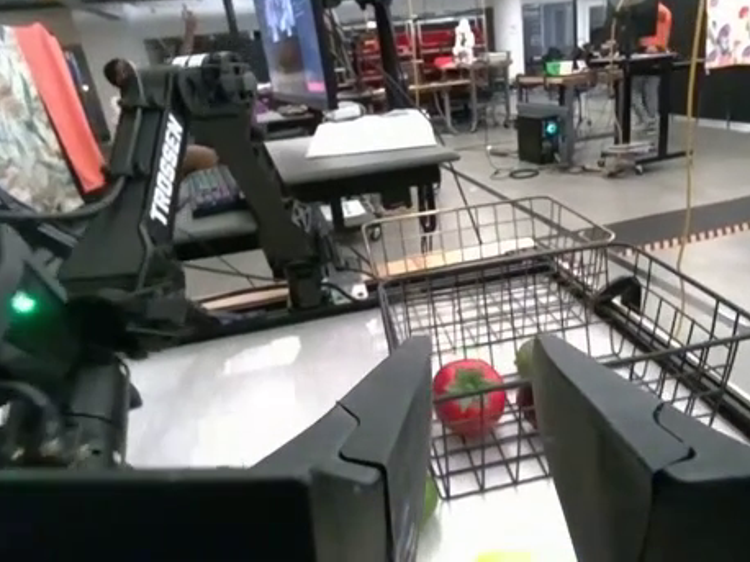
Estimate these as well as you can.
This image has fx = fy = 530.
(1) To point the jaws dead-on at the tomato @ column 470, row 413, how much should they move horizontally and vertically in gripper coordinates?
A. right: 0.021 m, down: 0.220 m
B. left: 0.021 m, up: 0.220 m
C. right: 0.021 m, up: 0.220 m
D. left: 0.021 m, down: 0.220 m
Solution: A
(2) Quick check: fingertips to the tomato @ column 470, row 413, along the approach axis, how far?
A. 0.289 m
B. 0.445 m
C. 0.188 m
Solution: A
